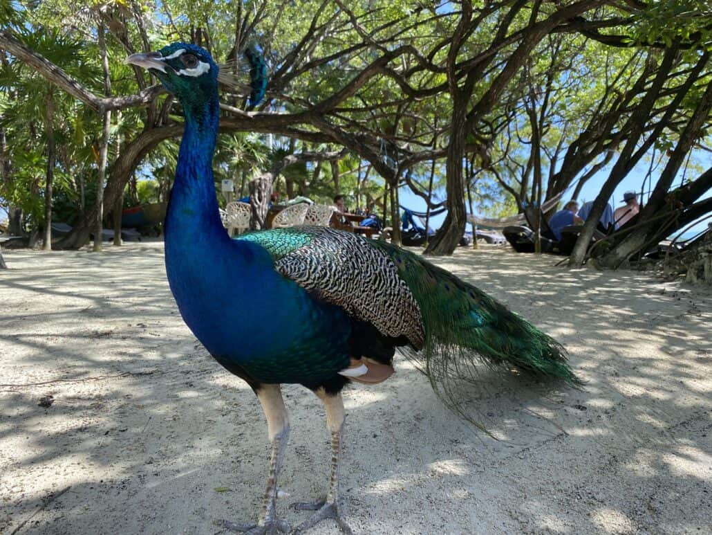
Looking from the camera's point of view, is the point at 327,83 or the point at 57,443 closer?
the point at 57,443

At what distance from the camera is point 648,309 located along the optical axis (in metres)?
4.76

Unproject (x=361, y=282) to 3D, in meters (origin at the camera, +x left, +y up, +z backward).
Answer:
(-0.02, -0.06, -1.91)

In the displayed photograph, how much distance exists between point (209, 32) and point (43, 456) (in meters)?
9.92

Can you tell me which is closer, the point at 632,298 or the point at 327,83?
the point at 632,298

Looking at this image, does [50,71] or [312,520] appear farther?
[50,71]

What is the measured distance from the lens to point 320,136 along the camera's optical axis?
10.9m

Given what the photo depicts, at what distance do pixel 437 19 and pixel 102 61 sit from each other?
6412 mm

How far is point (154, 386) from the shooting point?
9.96 ft

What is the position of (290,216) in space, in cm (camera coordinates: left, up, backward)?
(133, 103, -1007)

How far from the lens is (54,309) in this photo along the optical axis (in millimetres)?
4441

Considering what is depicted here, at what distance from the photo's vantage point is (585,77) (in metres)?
13.4

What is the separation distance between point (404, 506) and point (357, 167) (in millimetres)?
23864

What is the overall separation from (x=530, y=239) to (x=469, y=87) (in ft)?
14.0

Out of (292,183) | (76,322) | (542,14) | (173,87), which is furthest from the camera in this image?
(292,183)

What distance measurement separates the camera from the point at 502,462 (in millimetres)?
2283

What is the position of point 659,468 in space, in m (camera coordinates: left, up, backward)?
(-1.35, -0.90, -2.20)

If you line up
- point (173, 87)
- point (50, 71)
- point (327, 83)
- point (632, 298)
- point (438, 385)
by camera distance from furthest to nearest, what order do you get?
point (327, 83), point (50, 71), point (632, 298), point (438, 385), point (173, 87)

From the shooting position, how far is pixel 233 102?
11406 millimetres

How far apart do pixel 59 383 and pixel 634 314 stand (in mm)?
4691

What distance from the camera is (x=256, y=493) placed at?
209 cm

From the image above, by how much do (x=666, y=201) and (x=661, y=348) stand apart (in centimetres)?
441

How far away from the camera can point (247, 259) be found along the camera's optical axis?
1648 mm
